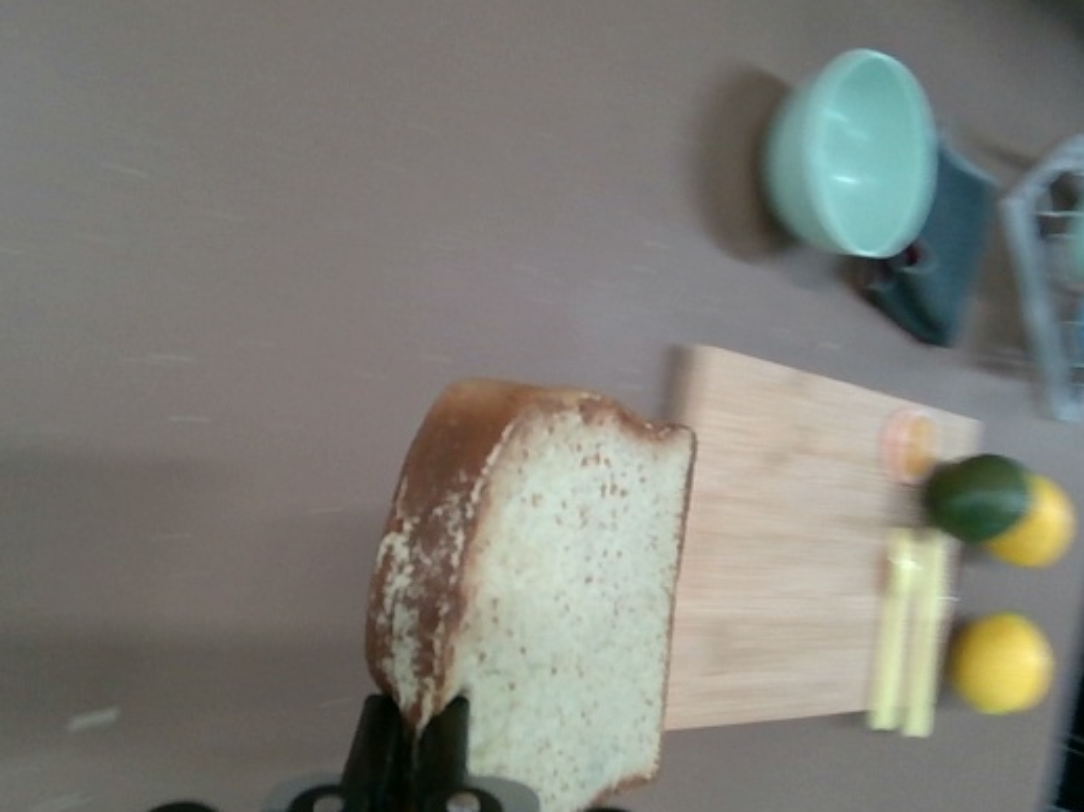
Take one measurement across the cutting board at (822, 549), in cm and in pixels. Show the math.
Physical size ≈ 24.3 cm
Endpoints: (820, 715), (826, 379)
Apparent size = √((826 − 820)² + (715 − 379)²) = 336 px
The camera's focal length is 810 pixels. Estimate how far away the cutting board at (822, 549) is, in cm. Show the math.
Depth = focal length × physical size ÷ apparent size = 810 × 24.3 ÷ 336 = 58.6 cm
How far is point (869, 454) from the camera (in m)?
0.581
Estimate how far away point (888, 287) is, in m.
0.568
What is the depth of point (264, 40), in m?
0.347
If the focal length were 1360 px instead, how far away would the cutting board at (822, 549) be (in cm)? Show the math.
Depth = focal length × physical size ÷ apparent size = 1360 × 24.3 ÷ 336 = 98.4 cm
